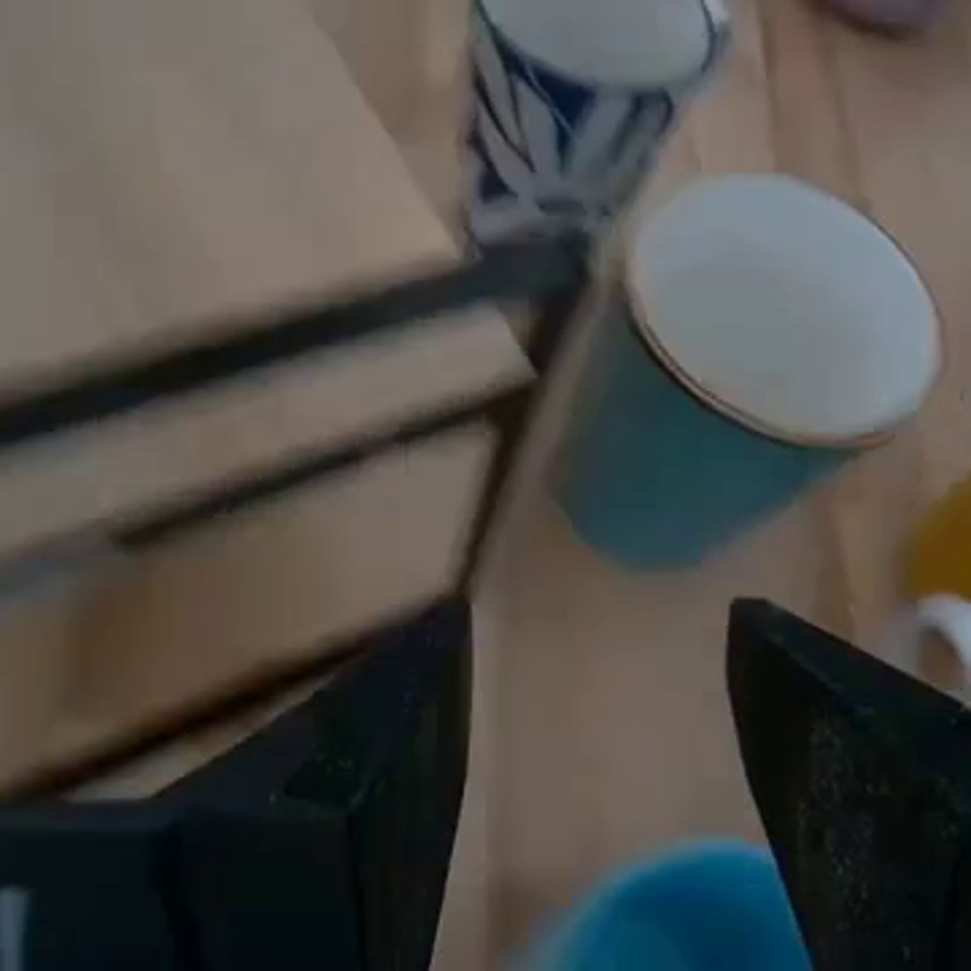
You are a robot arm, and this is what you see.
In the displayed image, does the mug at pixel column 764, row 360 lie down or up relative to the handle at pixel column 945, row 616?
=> up
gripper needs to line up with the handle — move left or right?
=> right
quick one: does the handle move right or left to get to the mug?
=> left
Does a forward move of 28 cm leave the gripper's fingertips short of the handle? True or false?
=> false
